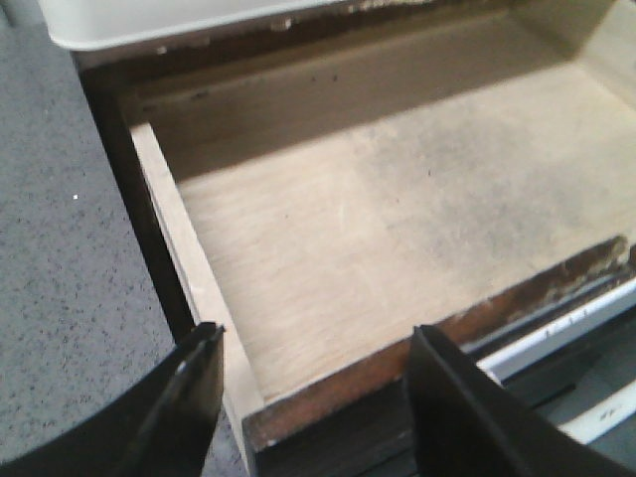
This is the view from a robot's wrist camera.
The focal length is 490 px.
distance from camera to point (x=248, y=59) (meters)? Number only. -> 0.212
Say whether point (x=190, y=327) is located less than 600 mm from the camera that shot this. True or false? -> True
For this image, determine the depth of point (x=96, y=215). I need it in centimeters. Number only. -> 41.2
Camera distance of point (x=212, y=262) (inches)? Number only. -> 9.3
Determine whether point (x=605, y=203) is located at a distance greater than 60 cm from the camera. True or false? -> False
